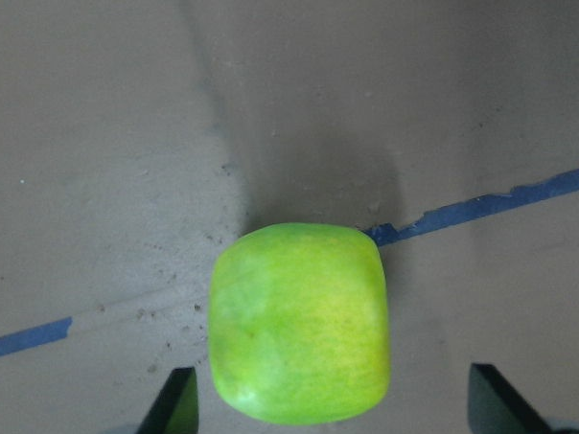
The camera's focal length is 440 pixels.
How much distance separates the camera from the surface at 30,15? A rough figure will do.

The depth is 19cm.

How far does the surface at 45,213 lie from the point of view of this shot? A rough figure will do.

Somewhere near 21cm.

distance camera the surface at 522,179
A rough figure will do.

Somewhere near 20cm.

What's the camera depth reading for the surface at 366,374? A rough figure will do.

It's 15cm away.

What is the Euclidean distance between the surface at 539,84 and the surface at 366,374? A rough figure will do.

~15cm

